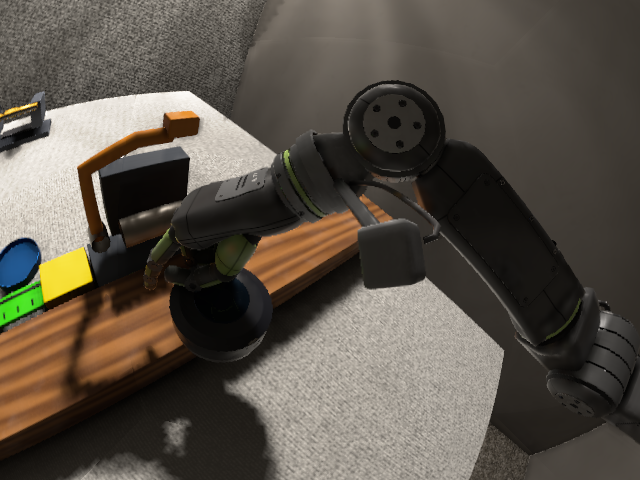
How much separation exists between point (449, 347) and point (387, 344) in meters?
0.157

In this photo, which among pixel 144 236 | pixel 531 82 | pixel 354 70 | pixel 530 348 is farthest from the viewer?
pixel 354 70

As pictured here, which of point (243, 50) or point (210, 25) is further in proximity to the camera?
point (243, 50)

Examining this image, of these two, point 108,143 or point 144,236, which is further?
point 108,143

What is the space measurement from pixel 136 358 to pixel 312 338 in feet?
0.814

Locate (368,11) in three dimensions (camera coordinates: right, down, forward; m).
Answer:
(0.219, -1.032, 0.828)

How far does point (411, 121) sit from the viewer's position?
0.133 meters

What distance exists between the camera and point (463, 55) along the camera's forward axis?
2.275 feet

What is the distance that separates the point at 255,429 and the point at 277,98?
1516 mm

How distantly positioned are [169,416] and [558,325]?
387 mm

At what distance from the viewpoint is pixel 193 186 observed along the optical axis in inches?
20.54

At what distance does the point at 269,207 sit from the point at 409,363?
37.3 cm

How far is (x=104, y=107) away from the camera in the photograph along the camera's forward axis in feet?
2.152

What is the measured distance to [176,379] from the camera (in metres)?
0.251

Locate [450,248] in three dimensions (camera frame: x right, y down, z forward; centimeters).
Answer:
(55.7, 3.6, 100.6)

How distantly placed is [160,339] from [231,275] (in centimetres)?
12.9

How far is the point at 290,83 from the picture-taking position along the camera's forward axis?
4.056 ft

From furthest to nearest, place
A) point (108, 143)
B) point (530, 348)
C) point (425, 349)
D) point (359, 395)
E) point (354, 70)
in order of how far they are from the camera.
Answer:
point (354, 70), point (108, 143), point (425, 349), point (359, 395), point (530, 348)

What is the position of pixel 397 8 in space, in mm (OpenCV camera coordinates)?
(330, -987, 751)

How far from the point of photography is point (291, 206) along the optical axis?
0.174 metres

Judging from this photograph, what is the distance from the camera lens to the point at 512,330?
89.4cm

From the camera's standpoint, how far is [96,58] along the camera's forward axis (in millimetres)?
691

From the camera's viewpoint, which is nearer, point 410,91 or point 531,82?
point 410,91
